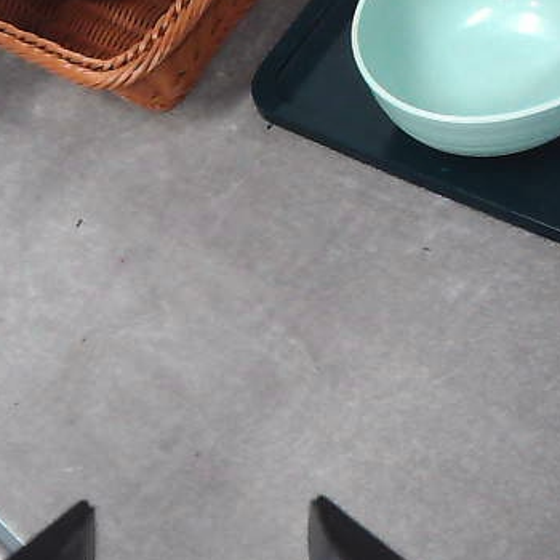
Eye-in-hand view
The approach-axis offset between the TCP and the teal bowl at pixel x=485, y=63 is 11.0 in.
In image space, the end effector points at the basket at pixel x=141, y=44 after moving up.
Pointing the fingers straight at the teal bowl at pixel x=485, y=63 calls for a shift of 5.6 in right and 2.9 in up.
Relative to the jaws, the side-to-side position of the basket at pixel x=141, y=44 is 1.1 in left.
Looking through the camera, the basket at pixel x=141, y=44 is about 14.5 in away.
